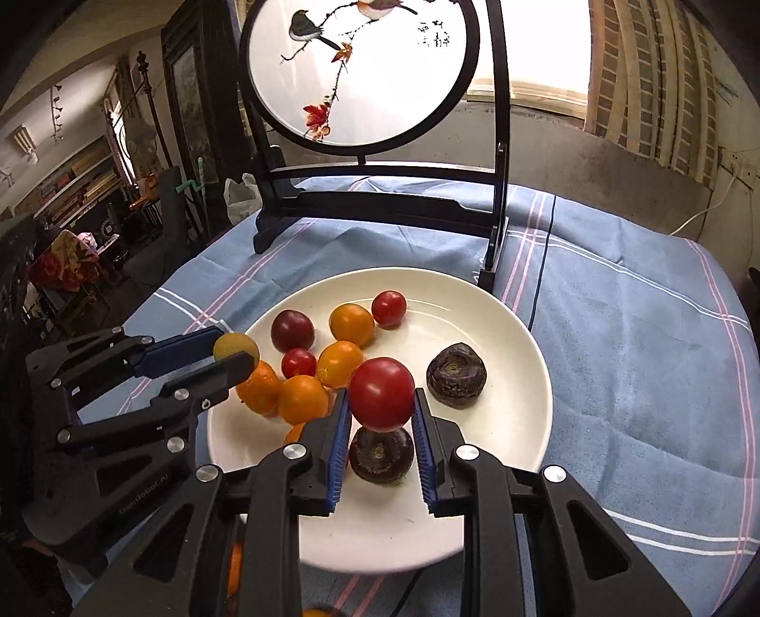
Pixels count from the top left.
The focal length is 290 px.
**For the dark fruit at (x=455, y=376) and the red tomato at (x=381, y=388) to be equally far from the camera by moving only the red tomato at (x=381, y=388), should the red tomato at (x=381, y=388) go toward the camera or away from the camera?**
away from the camera

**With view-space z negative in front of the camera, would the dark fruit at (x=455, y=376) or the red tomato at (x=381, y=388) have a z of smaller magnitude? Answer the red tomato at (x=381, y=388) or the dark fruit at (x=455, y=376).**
the red tomato

